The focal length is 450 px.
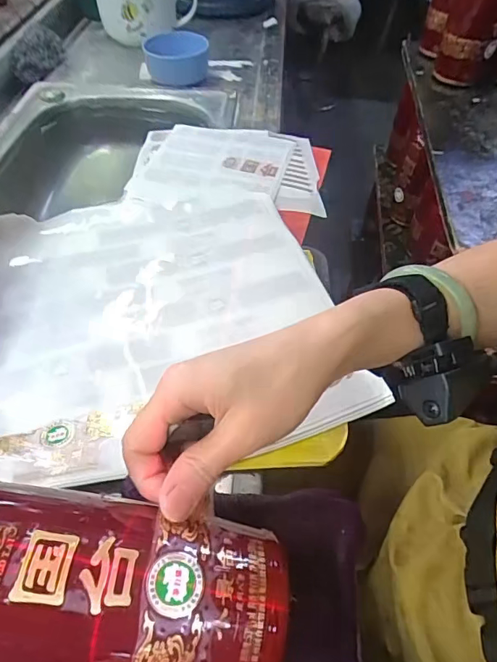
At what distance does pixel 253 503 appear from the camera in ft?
0.961

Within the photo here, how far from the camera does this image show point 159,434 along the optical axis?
0.794 ft

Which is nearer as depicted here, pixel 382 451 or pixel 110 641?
pixel 110 641

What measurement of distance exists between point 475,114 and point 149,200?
513 millimetres

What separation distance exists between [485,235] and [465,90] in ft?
1.277

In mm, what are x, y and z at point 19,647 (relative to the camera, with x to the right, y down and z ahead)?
(-97, 134, 193)

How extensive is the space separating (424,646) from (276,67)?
86.9 cm

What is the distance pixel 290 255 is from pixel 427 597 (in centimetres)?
32.6

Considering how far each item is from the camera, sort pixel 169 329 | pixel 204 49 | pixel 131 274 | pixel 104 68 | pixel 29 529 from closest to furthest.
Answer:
pixel 29 529 → pixel 169 329 → pixel 131 274 → pixel 204 49 → pixel 104 68

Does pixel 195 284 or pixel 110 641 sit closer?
pixel 110 641

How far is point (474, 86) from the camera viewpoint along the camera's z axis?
2.480ft

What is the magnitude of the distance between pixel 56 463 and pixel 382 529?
31.9 centimetres

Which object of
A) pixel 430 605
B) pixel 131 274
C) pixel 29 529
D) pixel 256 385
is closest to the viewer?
pixel 29 529

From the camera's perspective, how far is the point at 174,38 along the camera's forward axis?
790 mm

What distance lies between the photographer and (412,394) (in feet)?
0.924

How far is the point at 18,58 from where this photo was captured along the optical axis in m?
0.774

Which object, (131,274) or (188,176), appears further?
(188,176)

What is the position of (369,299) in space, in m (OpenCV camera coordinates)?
(0.076, -0.020, 0.284)

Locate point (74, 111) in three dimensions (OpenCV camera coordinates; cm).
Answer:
(-28.0, -35.3, 73.1)

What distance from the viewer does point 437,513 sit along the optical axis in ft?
1.168

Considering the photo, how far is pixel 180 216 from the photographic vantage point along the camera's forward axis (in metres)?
0.529

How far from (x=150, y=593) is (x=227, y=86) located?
2.640 ft

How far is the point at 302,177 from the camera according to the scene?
600 mm
